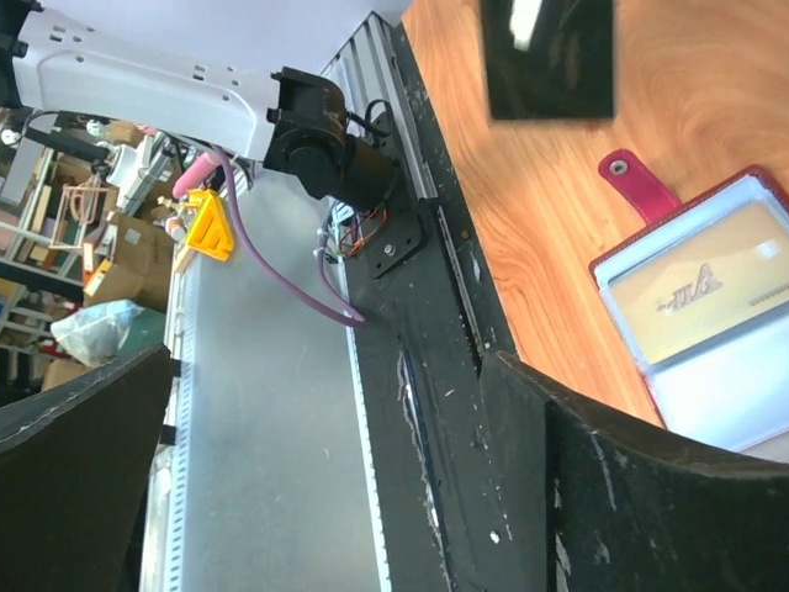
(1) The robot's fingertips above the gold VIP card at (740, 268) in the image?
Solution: No
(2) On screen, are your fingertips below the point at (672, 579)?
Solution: No
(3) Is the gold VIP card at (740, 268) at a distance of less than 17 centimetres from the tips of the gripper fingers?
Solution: No
